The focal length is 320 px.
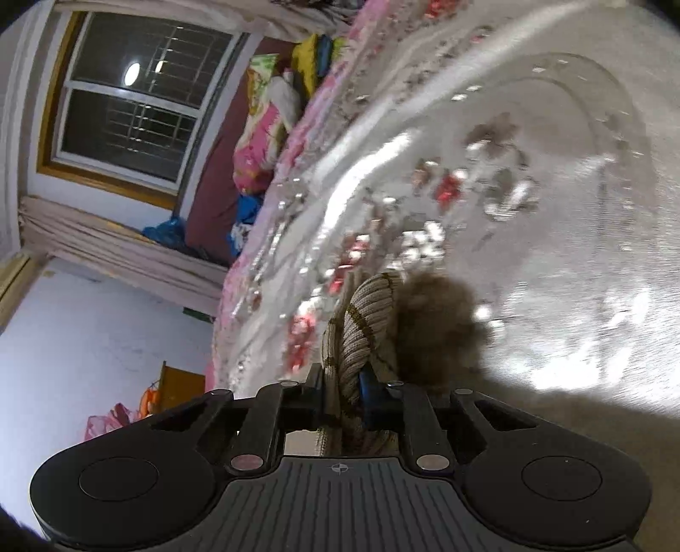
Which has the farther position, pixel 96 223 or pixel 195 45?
pixel 96 223

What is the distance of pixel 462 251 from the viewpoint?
203 millimetres

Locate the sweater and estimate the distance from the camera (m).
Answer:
(361, 323), 0.125 m

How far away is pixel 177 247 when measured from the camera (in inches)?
85.10

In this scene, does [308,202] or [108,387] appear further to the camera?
[108,387]

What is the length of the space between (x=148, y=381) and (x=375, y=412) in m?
2.26

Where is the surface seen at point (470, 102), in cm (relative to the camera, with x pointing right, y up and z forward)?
(11.4, 17.0, 22.6)

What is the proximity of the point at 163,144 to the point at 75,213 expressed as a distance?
3.422 ft

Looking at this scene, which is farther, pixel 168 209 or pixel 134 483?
pixel 168 209

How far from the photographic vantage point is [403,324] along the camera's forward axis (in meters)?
0.24

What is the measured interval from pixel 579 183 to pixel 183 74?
2592 millimetres

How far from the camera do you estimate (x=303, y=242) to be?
1.577ft

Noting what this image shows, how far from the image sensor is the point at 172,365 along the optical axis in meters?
2.03

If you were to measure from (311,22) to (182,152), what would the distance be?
1727 millimetres

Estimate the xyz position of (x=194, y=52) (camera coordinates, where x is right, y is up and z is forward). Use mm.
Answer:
(-1067, 1769, 1634)

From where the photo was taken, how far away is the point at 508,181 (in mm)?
176

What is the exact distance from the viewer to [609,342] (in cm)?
9.8

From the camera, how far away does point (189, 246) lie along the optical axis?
86.55 inches
